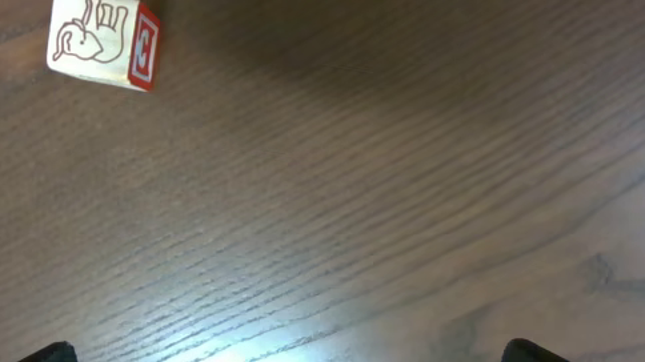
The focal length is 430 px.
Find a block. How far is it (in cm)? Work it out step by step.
Pixel: (105, 27)
Edge pixels: (49, 27), (156, 48)
Apparent span = √((156 − 49)² + (48 − 27)²) = 109 px
True span ≈ 3.9 cm
Depth = focal length × true span ÷ apparent span = 430 × 3.9 ÷ 109 = 15.4 cm
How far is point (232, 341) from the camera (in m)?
0.203
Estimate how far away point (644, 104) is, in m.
0.189
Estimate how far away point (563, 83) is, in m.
0.187
